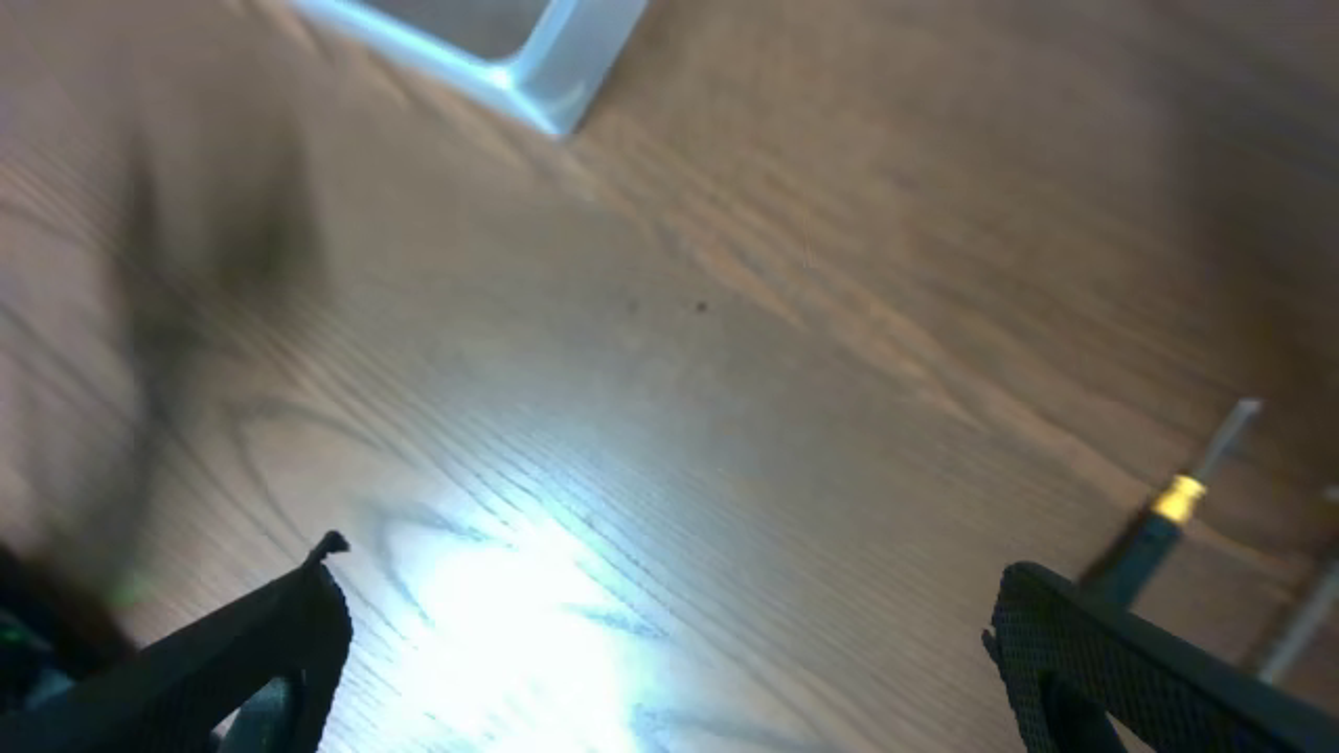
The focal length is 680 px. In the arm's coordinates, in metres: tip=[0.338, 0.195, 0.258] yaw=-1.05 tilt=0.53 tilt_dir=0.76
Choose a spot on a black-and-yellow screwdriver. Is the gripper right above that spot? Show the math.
Black-and-yellow screwdriver: at (1122, 572)
Going straight down, the gripper lands at: (735, 482)
Gap right in the image ≈ 0.184 m
Gap up in the image ≈ -0.037 m
Image right, in the arm's axes = (cos(yaw), sin(yaw)) = (cos(-1.05), sin(-1.05)) = (0.498, -0.867)
Image up, in the arm's axes = (-sin(yaw), cos(yaw)) = (0.867, 0.498)
Move = gap right × image right + gap up × image up = 0.184 × (0.498, -0.867) + (-0.037) × (0.867, 0.498) = (0.060, -0.178) m
New position = tip + move = (0.338, 0.195) + (0.060, -0.178) = (0.398, 0.017) m
Length of the move = √(0.060² + (-0.178)²) = 0.188 m
Lined up (within 0.02 m)? 0.188 ≥ 0.02, so no
